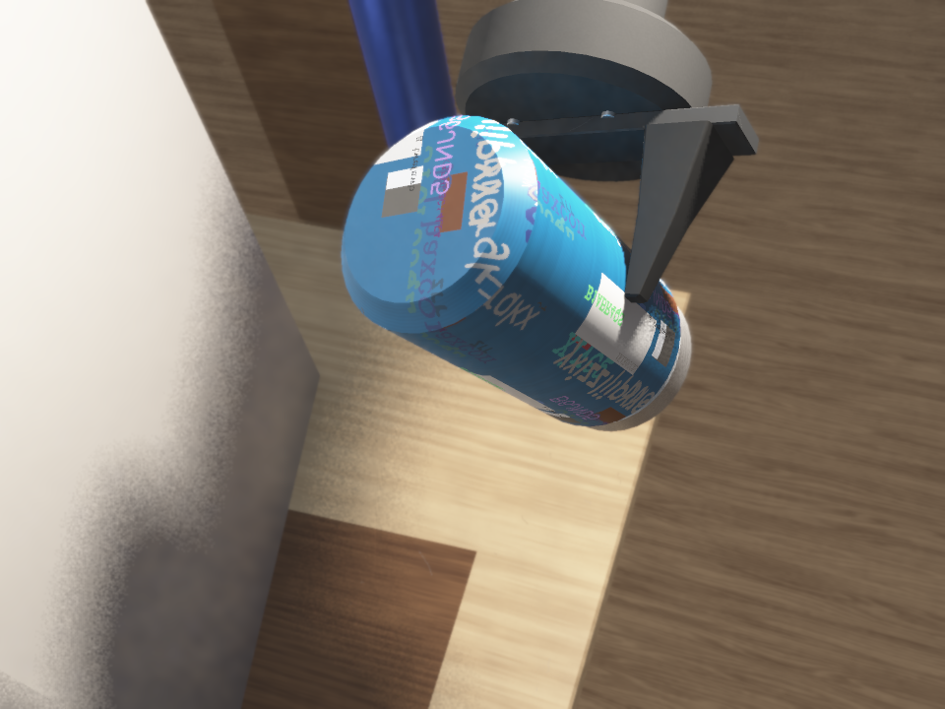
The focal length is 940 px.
Let me know the depth of the jar seen at <510, 278>. Answer in cm. Return JSON. -> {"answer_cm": 22.7}
Say the depth of the spot at <281, 421>. Answer in cm. Return JSON. -> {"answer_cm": 66.4}
Tell me how far into the scene the spot at <89, 170> sits, measured from the camera. Answer in cm. Return JSON. -> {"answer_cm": 42.9}
